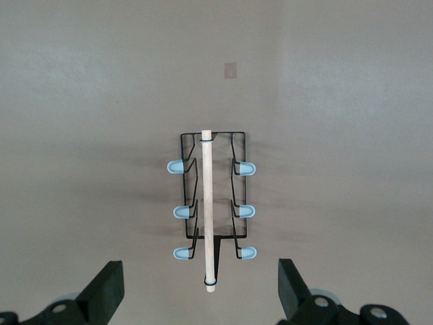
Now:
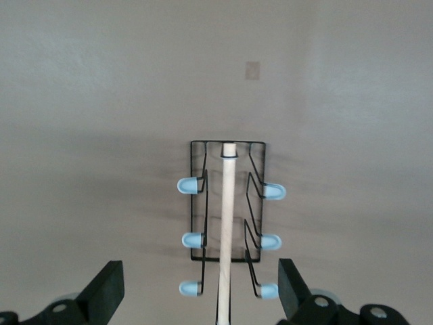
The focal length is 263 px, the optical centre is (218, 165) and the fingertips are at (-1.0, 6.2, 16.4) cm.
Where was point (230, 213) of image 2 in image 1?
[209, 186]
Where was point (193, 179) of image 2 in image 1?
[180, 161]
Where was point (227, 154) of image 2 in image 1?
[204, 138]
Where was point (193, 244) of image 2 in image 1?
[183, 216]
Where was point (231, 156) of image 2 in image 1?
[207, 139]
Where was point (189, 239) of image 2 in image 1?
[179, 211]
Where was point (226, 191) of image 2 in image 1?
[205, 168]
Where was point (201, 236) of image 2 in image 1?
[189, 208]
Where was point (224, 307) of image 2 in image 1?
[210, 265]
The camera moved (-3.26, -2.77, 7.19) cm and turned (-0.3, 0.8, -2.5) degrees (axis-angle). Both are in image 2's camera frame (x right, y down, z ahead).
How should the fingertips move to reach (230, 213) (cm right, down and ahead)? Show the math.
In image 1: (209, 186)
Lens distortion: small
With the camera's turn undone = (209, 186) rotated by (0.3, -0.8, 2.5) degrees = (204, 184)
Shift in y = 184 - 213 = -29 px
Pixels from centre = 184 - 165 = 19 px
Depth = (focal length * move down - pixels from centre * move ahead) / shift = (263 * (-2.77) - 19 * 7.19) / (-29) = (-728.51 - 136.61) / (-29) = -865.12 / (-29) = 29.8 cm
Right of the camera = (x - centre x) * depth / focal length = (230 - 218) * 29.8 / 263 = 1.4 cm
Down from the camera = (y - centre y) * depth / focal length = (213 - 165) * 29.8 / 263 = 5.4 cm
From the fingertips = (right, down, depth) - fingertips = (1.4, 5.4, 29.8) - (-1.0, 6.2, 16.4) = (2.4, -0.8, 13.4) cm
Is that point where the fingertips would close? no
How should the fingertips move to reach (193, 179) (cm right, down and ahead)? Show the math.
In image 1: (180, 161)
Lens distortion: small
With the camera's turn undone = (180, 161) rotated by (0.3, -0.8, 2.5) degrees = (176, 158)
Shift in y = 158 - 179 = -21 px
Pixels from centre = 158 - 165 = -7 px
Depth = (focal length * move down - pixels from centre * move ahead) / shift = (263 * (-2.77) - (-7) * 7.19) / (-21) = (-728.51 - (-50.33)) / (-21) = -678.18 / (-21) = 32.3 cm
Right of the camera = (x - centre x) * depth / focal length = (193 - 218) * 32.3 / 263 = -3.1 cm
Down from the camera = (y - centre y) * depth / focal length = (179 - 165) * 32.3 / 263 = 1.7 cm
From the fingertips = (right, down, depth) - fingertips = (-3.1, 1.7, 32.3) - (-1.0, 6.2, 16.4) = (-2.1, -4.5, 15.9) cm
Is that point where the fingertips would close? no
